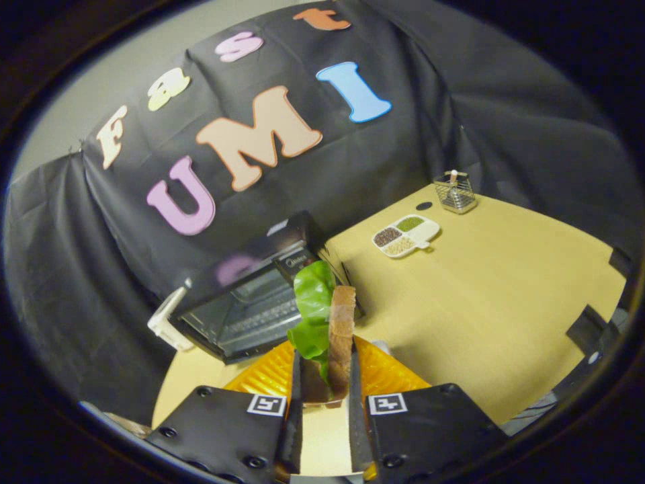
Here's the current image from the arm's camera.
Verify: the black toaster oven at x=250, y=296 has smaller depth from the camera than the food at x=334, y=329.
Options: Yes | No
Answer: No
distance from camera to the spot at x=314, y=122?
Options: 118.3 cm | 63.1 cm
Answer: 63.1 cm
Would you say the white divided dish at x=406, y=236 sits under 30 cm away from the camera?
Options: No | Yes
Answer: No
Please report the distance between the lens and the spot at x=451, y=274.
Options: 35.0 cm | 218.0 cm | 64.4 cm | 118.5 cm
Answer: 35.0 cm
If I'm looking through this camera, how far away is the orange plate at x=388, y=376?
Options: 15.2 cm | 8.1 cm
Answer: 8.1 cm
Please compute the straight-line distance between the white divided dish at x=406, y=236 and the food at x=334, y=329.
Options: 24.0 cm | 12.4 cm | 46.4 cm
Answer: 46.4 cm
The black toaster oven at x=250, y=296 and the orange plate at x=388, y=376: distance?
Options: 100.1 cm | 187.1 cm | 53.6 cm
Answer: 53.6 cm
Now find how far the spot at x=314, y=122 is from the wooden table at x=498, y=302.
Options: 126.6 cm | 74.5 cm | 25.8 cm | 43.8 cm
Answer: 74.5 cm
